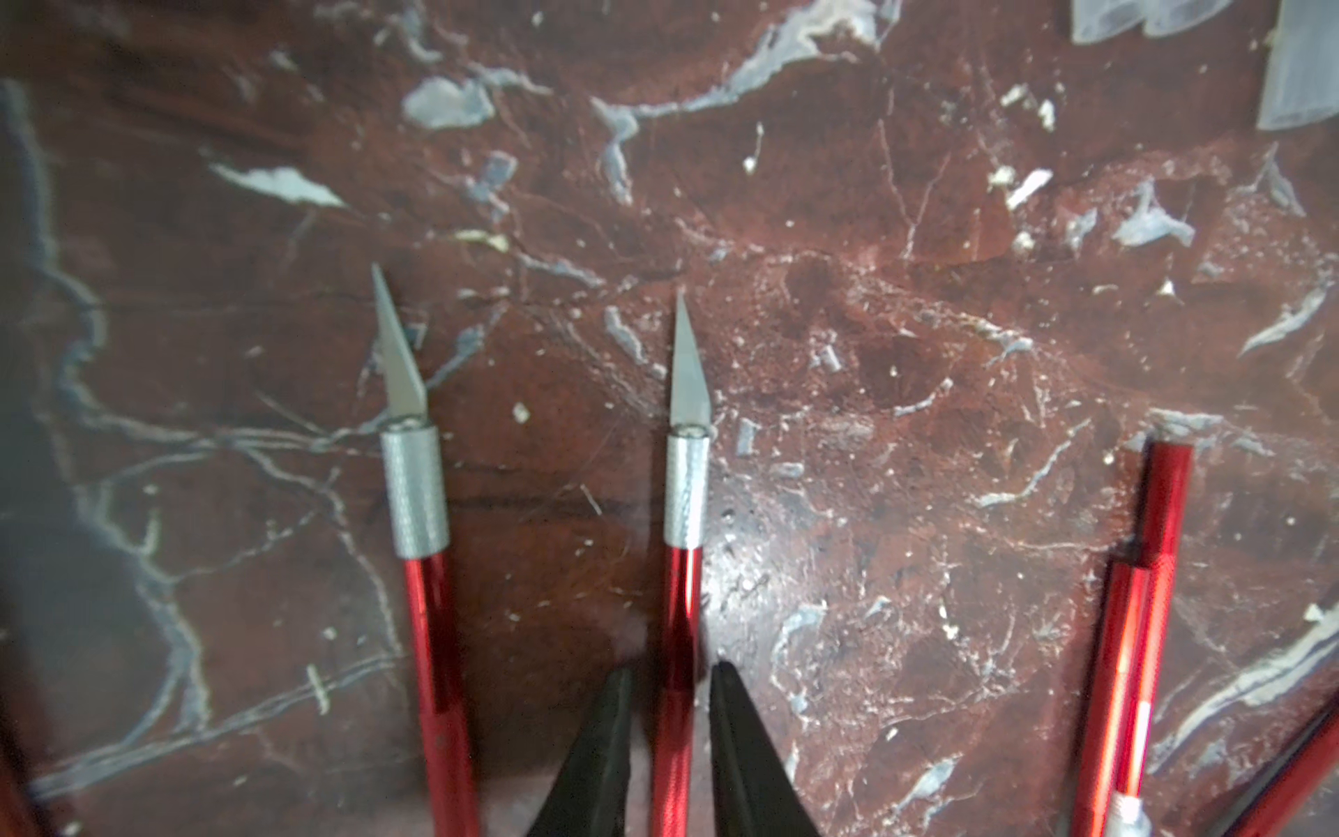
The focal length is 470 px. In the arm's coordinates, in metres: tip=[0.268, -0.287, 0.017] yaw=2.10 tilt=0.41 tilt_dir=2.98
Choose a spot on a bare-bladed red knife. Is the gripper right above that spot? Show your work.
Bare-bladed red knife: pixel (685, 501)
Going straight down, the gripper lands at: (666, 682)
Error right in the image ~ 0.003 m
Error up in the image ~ 0.037 m
Image right, in the arm's axes = (cos(yaw), sin(yaw)) = (cos(2.10), sin(2.10)) = (-0.505, 0.863)
Image up, in the arm's axes = (-sin(yaw), cos(yaw)) = (-0.863, -0.505)
Move = error right * image right + error up * image up = 0.003 * (-0.505, 0.863) + 0.037 * (-0.863, -0.505) = (-0.033, -0.016) m
Target = tip + move = (0.268, -0.287) + (-0.033, -0.016) = (0.235, -0.303) m
Distance to move = sqrt((-0.033)**2 + (-0.016)**2) = 0.037 m
Lined up (within 0.02 m)? 0.037 >= 0.02, so no
